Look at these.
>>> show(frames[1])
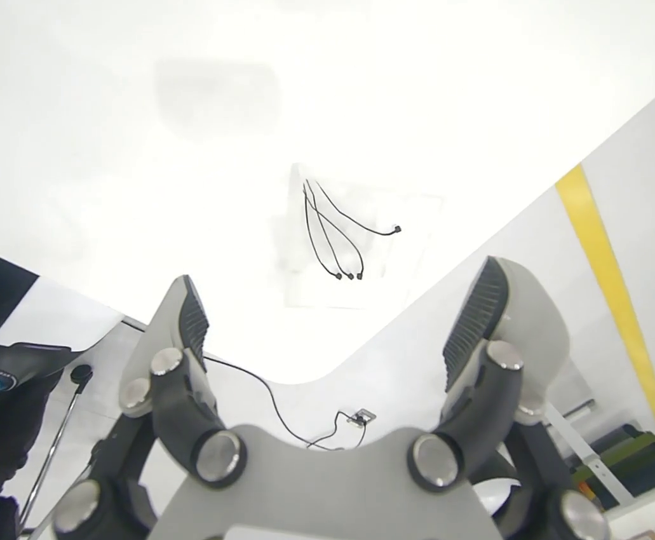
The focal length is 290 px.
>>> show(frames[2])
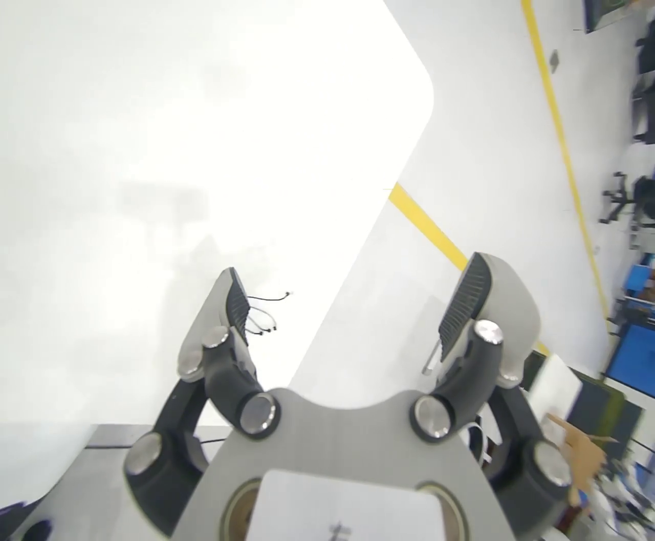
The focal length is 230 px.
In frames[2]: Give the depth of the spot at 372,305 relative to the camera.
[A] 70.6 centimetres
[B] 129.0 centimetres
B
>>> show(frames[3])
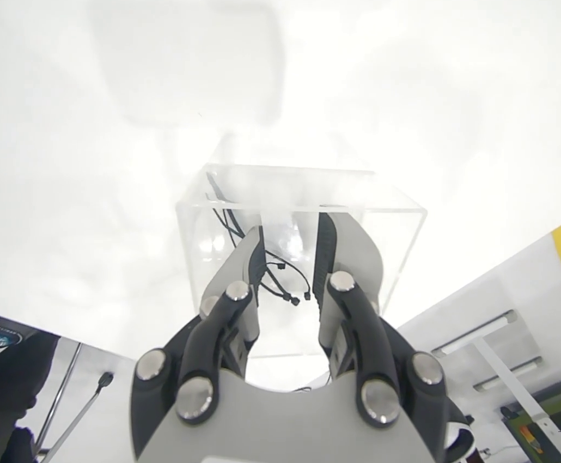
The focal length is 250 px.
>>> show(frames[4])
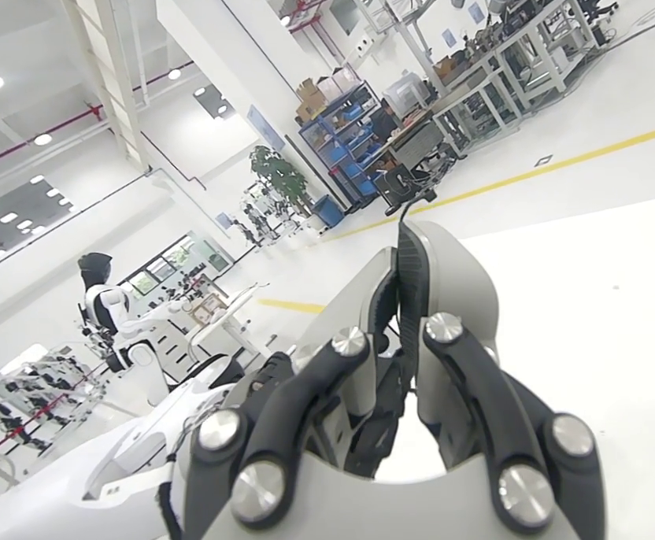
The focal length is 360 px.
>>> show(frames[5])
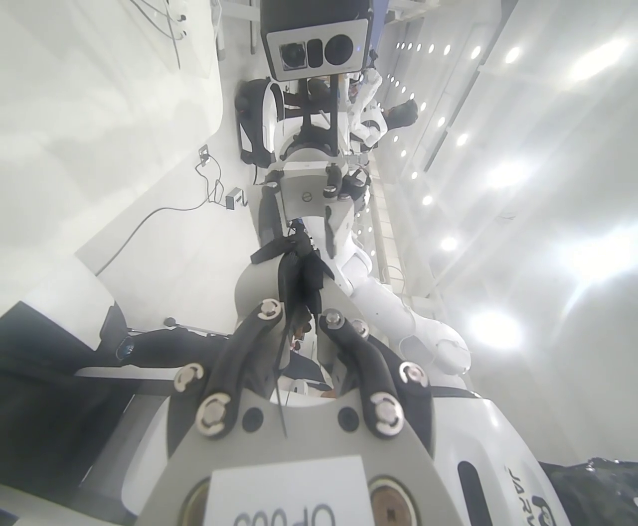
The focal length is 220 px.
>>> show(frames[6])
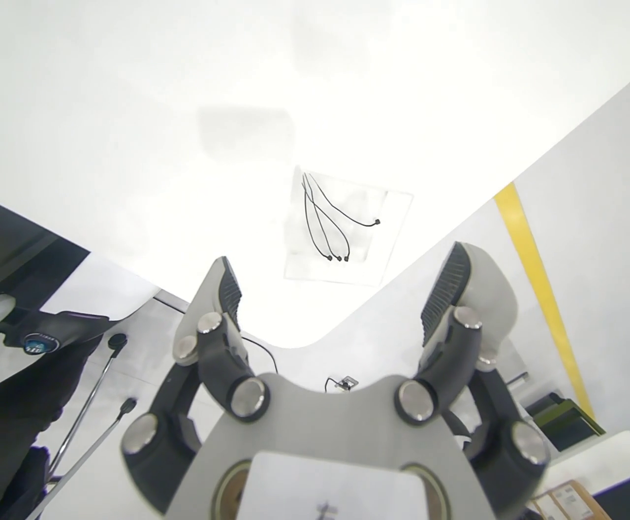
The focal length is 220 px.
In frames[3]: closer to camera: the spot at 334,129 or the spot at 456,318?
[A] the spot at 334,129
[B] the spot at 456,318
A
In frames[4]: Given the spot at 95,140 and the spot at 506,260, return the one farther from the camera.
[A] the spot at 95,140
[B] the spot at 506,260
A
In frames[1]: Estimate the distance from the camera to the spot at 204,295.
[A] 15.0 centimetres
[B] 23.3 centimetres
B
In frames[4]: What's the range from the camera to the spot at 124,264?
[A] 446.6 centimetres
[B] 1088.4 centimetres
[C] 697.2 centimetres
C
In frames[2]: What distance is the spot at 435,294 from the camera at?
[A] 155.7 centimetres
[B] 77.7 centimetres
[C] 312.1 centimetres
A
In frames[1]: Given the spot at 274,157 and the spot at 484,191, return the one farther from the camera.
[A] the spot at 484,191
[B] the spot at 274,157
A
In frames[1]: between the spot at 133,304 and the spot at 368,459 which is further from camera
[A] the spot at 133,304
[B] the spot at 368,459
A
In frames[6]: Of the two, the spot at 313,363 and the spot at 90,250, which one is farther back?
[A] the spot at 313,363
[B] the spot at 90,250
A
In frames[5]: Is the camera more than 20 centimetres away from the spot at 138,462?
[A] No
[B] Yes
B
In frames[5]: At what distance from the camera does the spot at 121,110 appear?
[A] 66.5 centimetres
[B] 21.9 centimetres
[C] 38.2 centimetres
B
